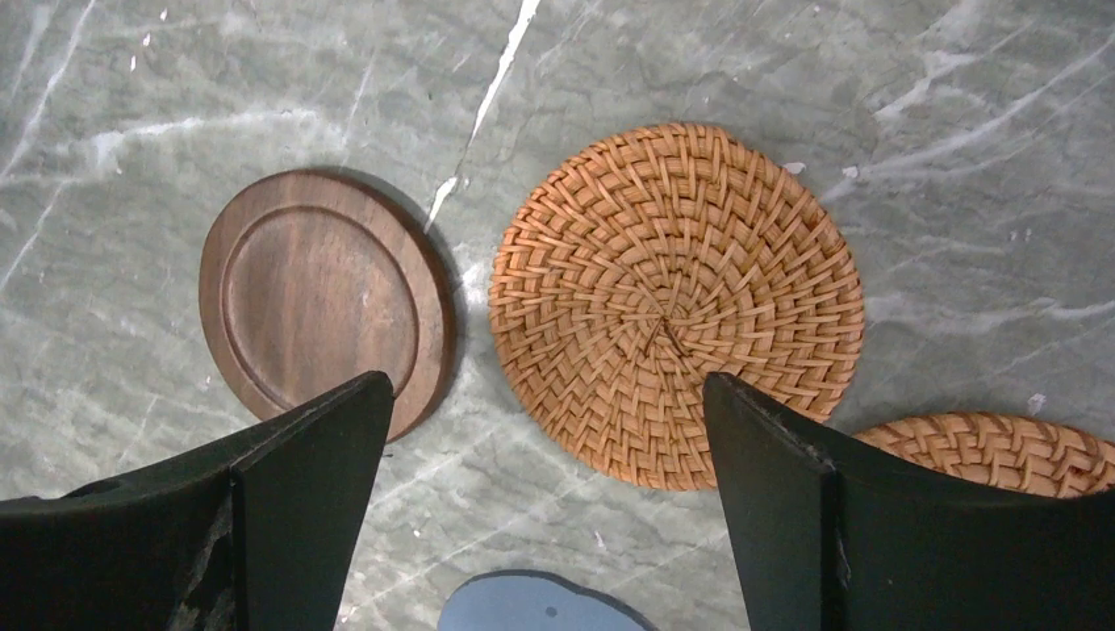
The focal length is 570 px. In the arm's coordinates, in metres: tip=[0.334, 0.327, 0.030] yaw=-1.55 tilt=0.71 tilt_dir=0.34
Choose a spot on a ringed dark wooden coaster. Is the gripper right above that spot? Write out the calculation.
Ringed dark wooden coaster: at (322, 288)
Where the gripper would land: (557, 372)
Gap right in the picture ≈ -0.075 m
Gap up in the picture ≈ 0.021 m
Picture right, in the arm's axes = (cos(yaw), sin(yaw)) = (cos(-1.55), sin(-1.55)) = (0.021, -1.000)
Picture up, in the arm's axes = (-sin(yaw), cos(yaw)) = (1.000, 0.021)
Move = gap right · picture right + gap up · picture up = -0.075 · (0.021, -1.000) + 0.021 · (1.000, 0.021) = (0.019, 0.075) m
Target = tip + move = (0.334, 0.327) + (0.019, 0.075) = (0.353, 0.402) m
Distance to move = √(0.019² + 0.075²) = 0.077 m
Lined up (within 0.02 m)? 0.077 ≥ 0.02, so no
